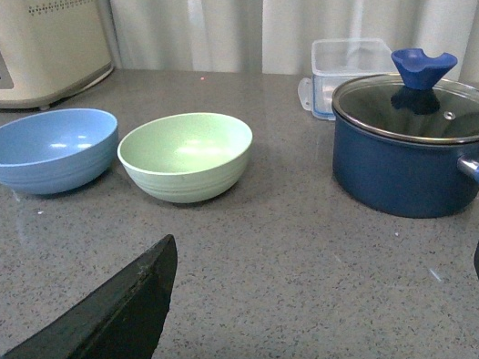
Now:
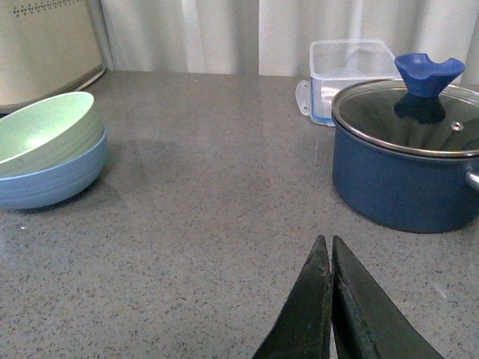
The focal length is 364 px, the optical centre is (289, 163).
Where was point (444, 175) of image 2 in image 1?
[437, 161]
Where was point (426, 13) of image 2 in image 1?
[425, 13]
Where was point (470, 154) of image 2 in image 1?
[461, 141]
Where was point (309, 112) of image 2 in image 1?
[311, 107]
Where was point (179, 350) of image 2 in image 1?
[190, 318]
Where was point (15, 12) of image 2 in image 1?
[31, 11]
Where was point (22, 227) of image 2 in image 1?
[39, 211]
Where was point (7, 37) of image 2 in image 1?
[23, 35]
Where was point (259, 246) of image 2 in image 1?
[263, 229]
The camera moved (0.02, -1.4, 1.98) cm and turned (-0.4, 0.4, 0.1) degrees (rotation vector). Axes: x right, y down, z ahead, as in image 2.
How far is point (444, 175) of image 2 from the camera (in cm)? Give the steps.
In image 1: (437, 161)
Lens distortion: small
Corrected for the turn = (437, 161) rotated by (0.4, -0.4, -0.1) degrees = (434, 158)
Parallax in y = 158 − 175 = -17 px
Pixels from centre = 158 − 163 = -5 px
Depth = (focal length × move down − pixels from centre × move ahead) ÷ parallax = (364 × (-1.4) − (-5) × 1.98) ÷ (-17) = (-509.6 − (-9.9)) ÷ (-17) = -499.7 ÷ (-17) = 29.4 cm
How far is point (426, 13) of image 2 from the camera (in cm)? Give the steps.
In image 1: (425, 13)
Lens distortion: small
Corrected for the turn = (425, 13) rotated by (0.4, -0.4, -0.1) degrees = (422, 10)
Parallax in x = 422 − 426 = -4 px, too small to triangulate
Estimated depth ≈ 64.8 cm
